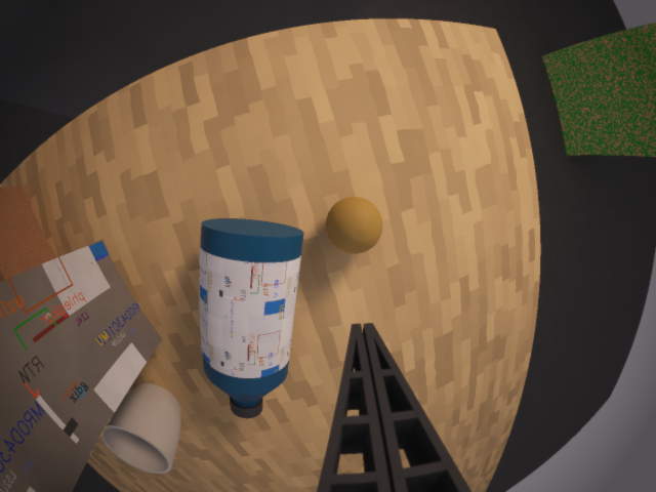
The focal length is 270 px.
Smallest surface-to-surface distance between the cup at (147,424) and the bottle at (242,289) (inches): 2.9in
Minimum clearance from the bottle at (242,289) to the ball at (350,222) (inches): 0.7in
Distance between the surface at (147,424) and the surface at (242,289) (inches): 7.1in
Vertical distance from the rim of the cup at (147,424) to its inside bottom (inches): 2.7in
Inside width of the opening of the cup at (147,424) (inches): 2.8in
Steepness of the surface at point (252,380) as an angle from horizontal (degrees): 13°
